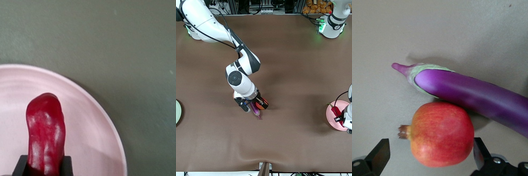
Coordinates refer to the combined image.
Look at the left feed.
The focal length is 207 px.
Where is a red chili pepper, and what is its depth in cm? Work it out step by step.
Location: (44, 138)
Edge pixels: (28, 157), (62, 159)
Apparent span = √((62 − 28)² + (159 − 157)²) = 34 px
Real span ≈ 2.2 cm
Distance = focal length × real span ÷ apparent span = 207 × 2.2 ÷ 34 = 13.4 cm
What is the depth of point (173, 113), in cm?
19.3
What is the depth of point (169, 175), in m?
0.20
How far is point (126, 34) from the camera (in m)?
0.19
